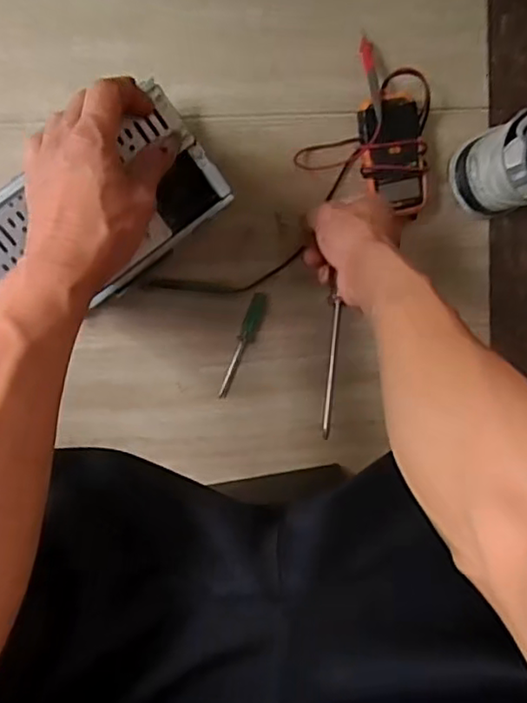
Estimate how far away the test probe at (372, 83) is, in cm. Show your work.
Opposite edges: (364, 34), (378, 124)
Physical size ≈ 8.9 cm
Size in pixels = sqrt((378 - 364)^2 + (124 - 34)^2) = 91 px
Focal length ≈ 640 px
Distance from the camera = focal length * physical size / size in pixels = 640 * 8.9 / 91 = 62.6 cm
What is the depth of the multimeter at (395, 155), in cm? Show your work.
Opposite edges: (392, 96), (400, 214)
Physical size ≈ 11.8 cm
Size in pixels = sqrt((400 - 392)^2 + (214 - 96)^2) = 118 px
Distance from the camera = focal length * physical size / size in pixels = 640 * 11.8 / 118 = 64.0 cm
